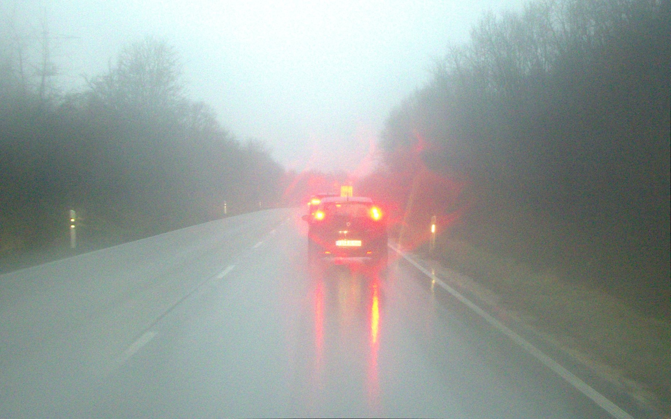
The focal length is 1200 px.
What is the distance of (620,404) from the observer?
871cm

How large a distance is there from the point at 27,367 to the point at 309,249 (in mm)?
13449

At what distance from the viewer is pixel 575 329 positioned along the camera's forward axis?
13.8 metres

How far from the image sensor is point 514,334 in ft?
43.1

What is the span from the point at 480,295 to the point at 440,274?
38.7 ft

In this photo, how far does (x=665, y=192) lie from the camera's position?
23.6 metres

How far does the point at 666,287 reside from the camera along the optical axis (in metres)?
24.2

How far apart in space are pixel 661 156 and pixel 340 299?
7.44 m

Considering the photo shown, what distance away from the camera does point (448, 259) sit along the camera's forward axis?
30950mm

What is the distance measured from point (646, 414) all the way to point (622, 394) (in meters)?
0.84

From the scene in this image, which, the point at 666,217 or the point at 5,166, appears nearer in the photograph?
the point at 666,217

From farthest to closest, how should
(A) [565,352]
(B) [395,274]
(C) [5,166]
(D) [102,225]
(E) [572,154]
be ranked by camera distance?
(C) [5,166] > (E) [572,154] > (D) [102,225] > (B) [395,274] > (A) [565,352]

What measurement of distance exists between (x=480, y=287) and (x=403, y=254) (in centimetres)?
368

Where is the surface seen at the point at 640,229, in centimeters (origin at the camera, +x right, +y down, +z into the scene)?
(622, 49, 2424)

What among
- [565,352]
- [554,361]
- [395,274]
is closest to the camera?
[554,361]

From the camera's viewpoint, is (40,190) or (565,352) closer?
(565,352)

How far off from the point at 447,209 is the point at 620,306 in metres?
14.9

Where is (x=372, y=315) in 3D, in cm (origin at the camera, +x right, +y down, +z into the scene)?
(78, 216, 2366)

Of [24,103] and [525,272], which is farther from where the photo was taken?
[24,103]

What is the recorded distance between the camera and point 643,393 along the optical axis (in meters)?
9.69

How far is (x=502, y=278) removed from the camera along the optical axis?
69.8 feet

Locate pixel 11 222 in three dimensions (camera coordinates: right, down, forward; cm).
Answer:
(-958, 52, 3567)

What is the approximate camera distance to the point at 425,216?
30948 mm
